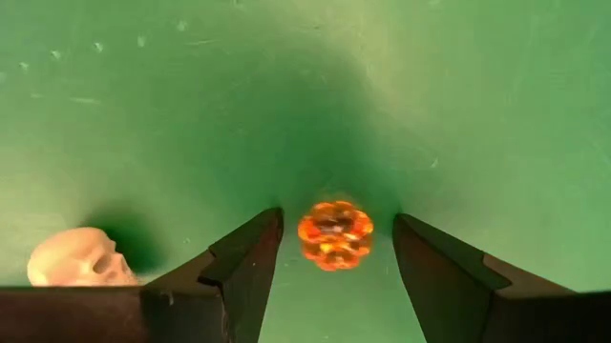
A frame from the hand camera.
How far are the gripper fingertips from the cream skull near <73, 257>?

8.3 cm

